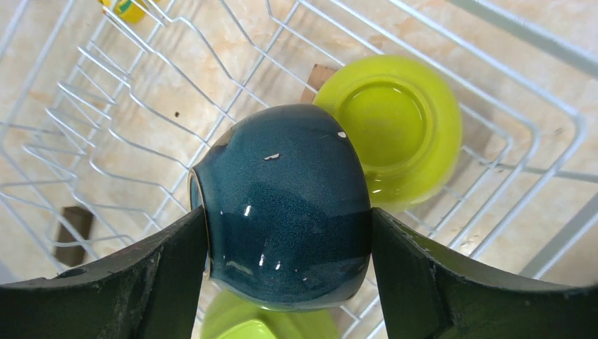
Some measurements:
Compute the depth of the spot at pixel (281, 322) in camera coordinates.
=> about 21 cm
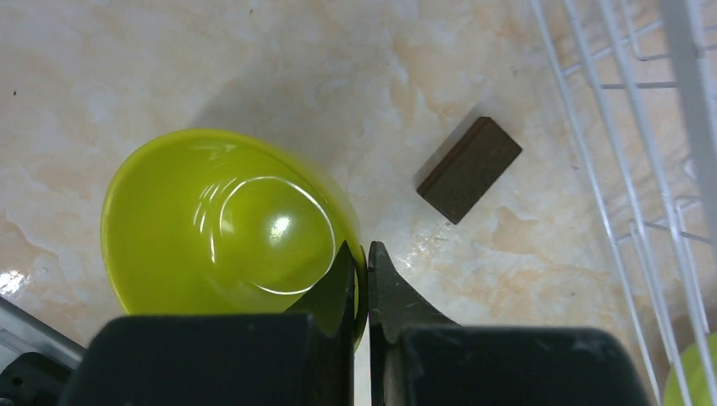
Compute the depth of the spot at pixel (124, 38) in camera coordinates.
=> about 19 cm
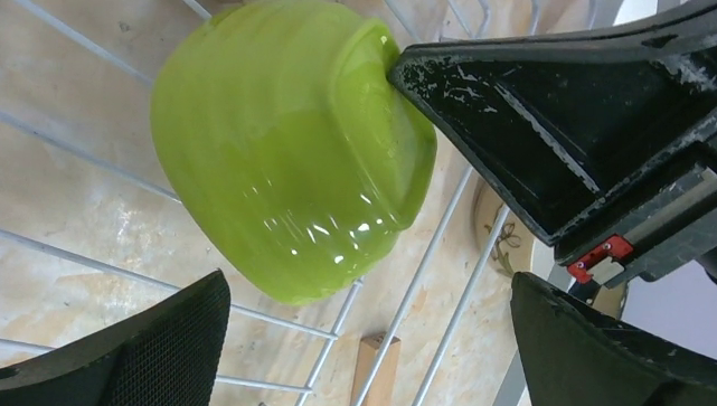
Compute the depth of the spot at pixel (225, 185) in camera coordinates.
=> about 14 cm
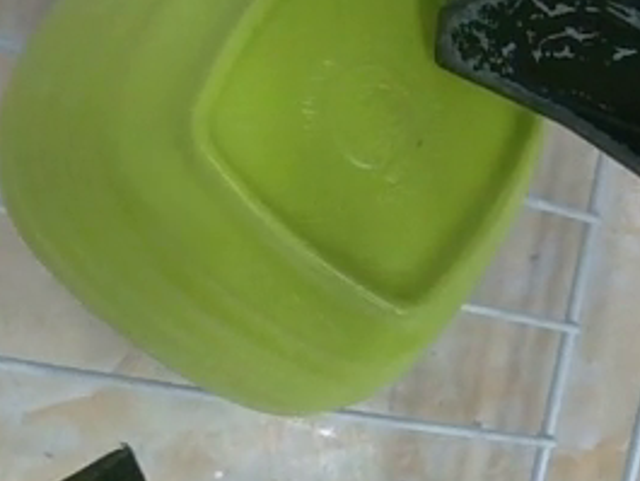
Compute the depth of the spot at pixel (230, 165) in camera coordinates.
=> about 18 cm
